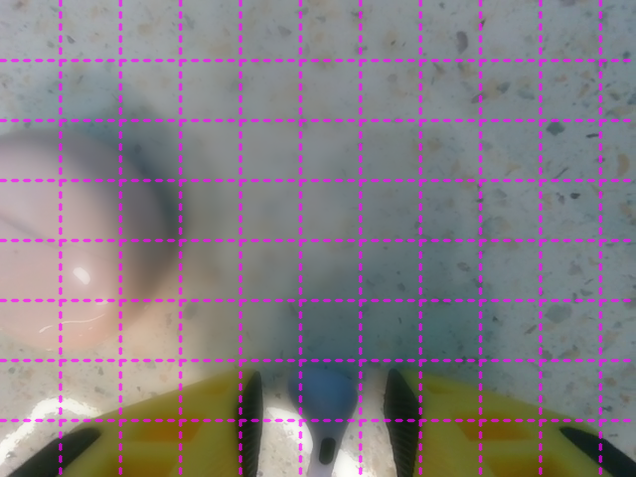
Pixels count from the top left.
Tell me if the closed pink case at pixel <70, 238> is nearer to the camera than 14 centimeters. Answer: Yes.
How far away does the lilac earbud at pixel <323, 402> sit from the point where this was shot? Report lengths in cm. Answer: The lilac earbud at pixel <323, 402> has a depth from the camera of 8.5 centimeters.
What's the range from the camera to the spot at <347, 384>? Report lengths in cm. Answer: From the lens, the spot at <347, 384> is about 8.9 centimeters away.
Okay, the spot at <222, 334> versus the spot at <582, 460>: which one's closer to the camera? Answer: In the depth comparison of the spot at <222, 334> and the spot at <582, 460>, the closer one is the spot at <582, 460>.
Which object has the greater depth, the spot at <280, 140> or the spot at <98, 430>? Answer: As for the spot at <280, 140> and the spot at <98, 430>, the farther away is the spot at <280, 140>.
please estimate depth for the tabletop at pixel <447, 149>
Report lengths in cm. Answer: Measured from the camera, the tabletop at pixel <447, 149> is 8.2 centimeters away.
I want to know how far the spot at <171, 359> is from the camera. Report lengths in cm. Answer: The estimated depth of the spot at <171, 359> from the camera is 10.1 centimeters.
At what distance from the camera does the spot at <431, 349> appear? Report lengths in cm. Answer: Relative to the camera, the spot at <431, 349> sits at a depth of 8.9 centimeters.
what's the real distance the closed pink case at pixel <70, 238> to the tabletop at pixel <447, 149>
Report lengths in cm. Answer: The distance of the closed pink case at pixel <70, 238> from the tabletop at pixel <447, 149> is about 8.0 centimeters.
